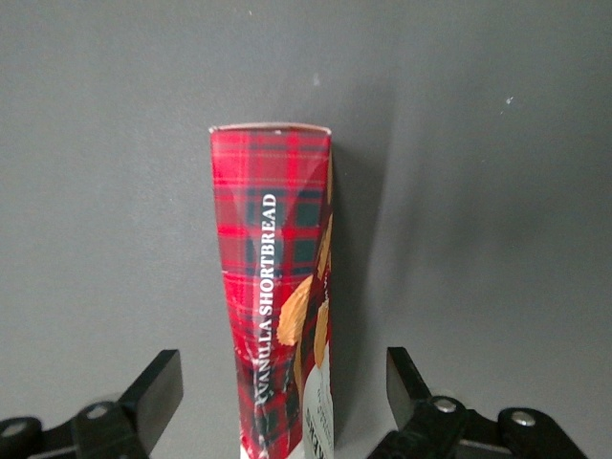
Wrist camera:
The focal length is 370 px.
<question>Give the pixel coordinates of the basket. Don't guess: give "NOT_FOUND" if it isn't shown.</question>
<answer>NOT_FOUND</answer>
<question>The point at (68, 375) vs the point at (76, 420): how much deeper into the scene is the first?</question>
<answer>approximately 15.5 centimetres</answer>
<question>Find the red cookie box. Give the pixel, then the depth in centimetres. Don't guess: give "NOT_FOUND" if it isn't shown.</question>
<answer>(273, 287), 12.1 centimetres</answer>
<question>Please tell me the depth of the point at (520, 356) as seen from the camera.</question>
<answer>approximately 24.6 centimetres</answer>
